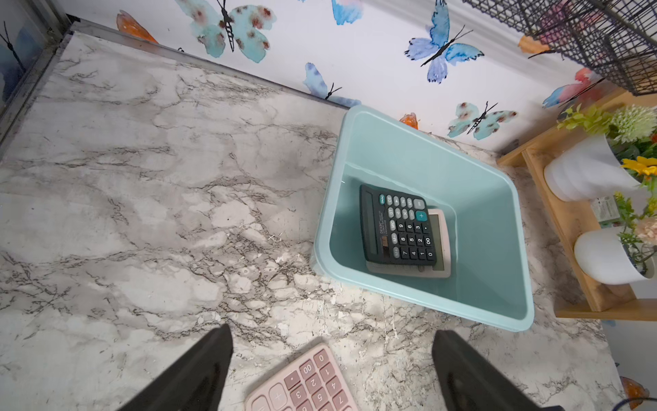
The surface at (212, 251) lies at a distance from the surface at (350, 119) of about 24.8cm.
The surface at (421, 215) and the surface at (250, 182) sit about 29.0cm from each other.
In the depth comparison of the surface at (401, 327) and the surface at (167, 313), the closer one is the surface at (167, 313).
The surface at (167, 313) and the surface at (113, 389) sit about 7.8cm from each other.
